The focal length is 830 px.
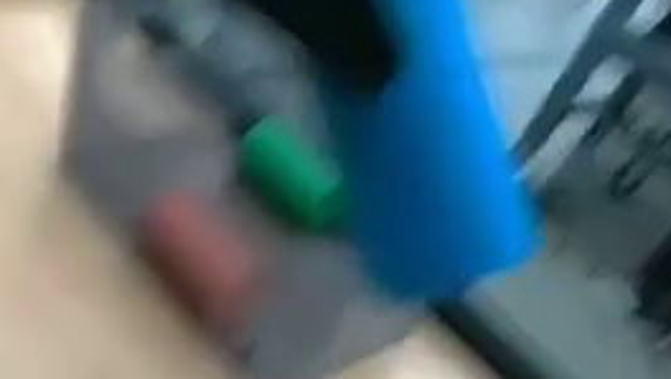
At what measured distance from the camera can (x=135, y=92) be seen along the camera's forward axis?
0.433 meters

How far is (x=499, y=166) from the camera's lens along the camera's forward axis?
13.9 cm

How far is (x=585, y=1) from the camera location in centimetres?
382.0

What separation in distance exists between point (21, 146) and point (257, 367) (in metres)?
0.175

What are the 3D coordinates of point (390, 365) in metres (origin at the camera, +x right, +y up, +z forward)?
(0.026, -0.085, 0.396)

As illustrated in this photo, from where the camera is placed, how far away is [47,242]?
0.362 m

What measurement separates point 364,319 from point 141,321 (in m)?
0.096

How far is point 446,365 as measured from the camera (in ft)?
1.351

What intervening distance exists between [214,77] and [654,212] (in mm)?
2740

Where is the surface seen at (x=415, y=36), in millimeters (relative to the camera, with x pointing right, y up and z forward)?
(12, 24, 135)

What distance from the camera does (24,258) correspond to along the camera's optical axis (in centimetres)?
34.8

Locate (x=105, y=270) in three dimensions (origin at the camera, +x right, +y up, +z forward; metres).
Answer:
(-0.104, -0.037, 0.364)

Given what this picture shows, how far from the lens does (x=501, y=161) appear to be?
0.140 m

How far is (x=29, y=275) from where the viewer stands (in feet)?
1.118

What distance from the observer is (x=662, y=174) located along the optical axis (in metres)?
2.960
